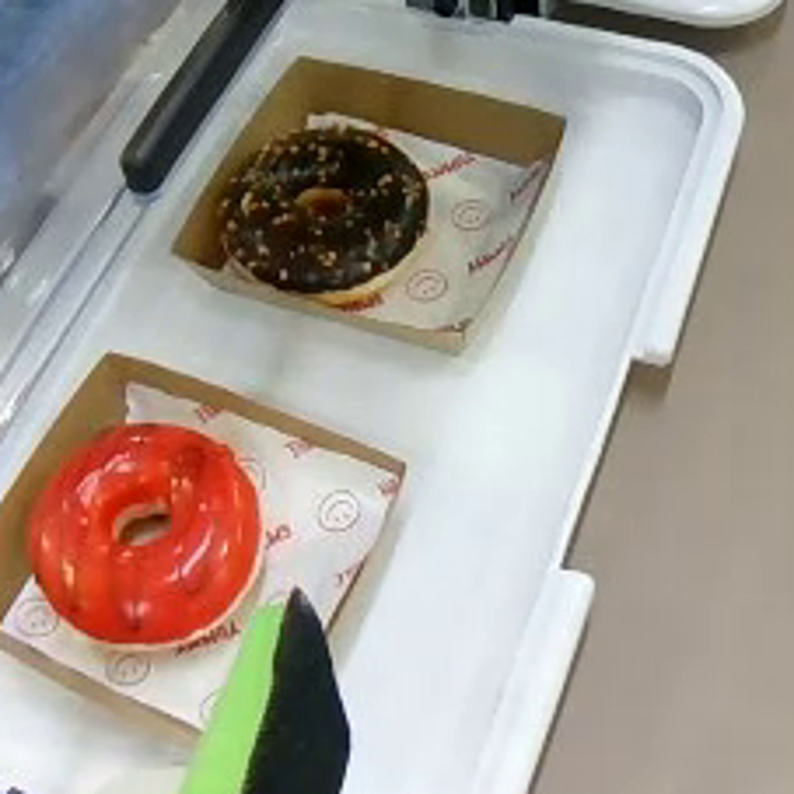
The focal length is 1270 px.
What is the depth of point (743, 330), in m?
0.55
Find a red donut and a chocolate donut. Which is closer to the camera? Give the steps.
Red donut: at (148, 522), depth ≈ 45.5 cm
Chocolate donut: at (327, 211), depth ≈ 54.4 cm
Depths: 45.5 < 54.4
Closer to the camera: red donut
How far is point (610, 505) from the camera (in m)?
0.49
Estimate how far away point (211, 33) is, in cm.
37.1
